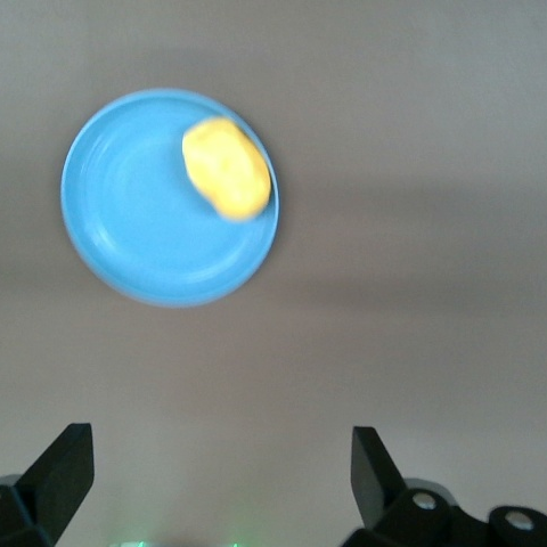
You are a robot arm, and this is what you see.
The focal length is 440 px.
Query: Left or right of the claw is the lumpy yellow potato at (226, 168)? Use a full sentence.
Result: To reach the lumpy yellow potato at (226, 168), the hand has to go left.
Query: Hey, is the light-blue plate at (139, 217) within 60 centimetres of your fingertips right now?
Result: Yes
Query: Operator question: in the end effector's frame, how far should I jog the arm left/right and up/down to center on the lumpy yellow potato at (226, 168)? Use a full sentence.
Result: The alignment correction needed for the lumpy yellow potato at (226, 168) in the gripper's own frame is 1.2 centimetres to the left and 12.4 centimetres up.
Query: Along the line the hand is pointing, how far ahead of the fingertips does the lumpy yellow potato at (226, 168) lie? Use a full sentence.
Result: The lumpy yellow potato at (226, 168) lies ahead of the gripper tips, along the gripper axis, by 21.7 centimetres.
